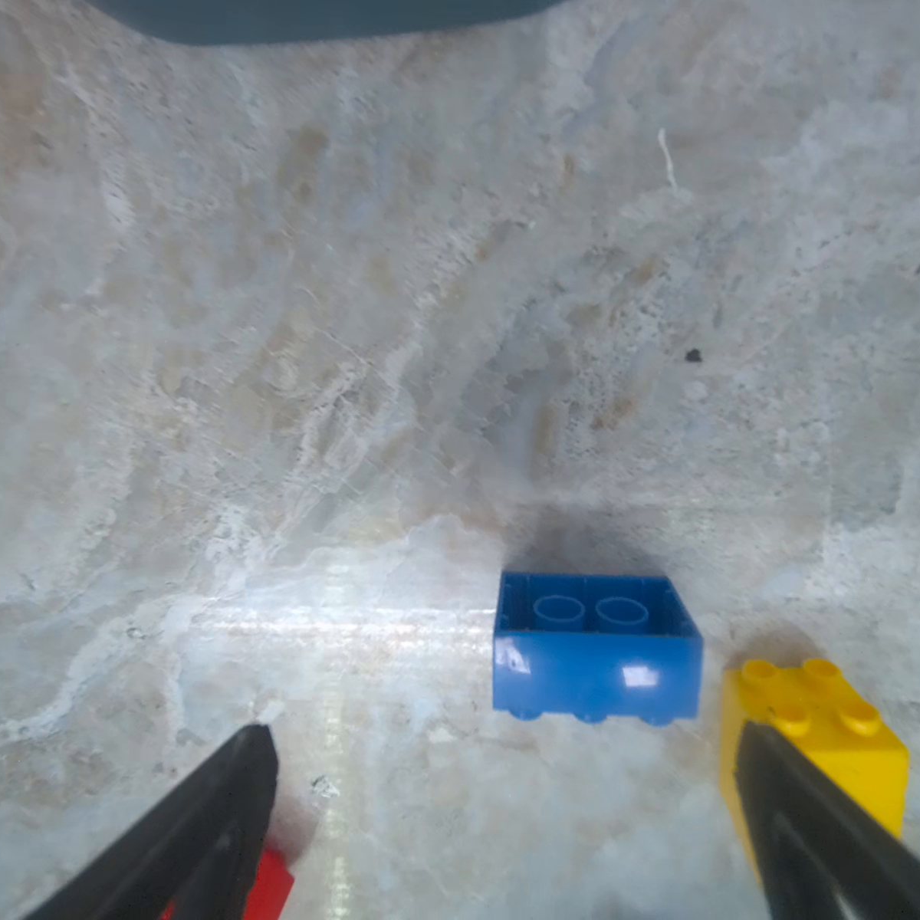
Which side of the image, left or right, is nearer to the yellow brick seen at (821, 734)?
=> Right.
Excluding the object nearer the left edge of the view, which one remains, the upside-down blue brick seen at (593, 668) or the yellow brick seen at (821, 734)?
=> The yellow brick.
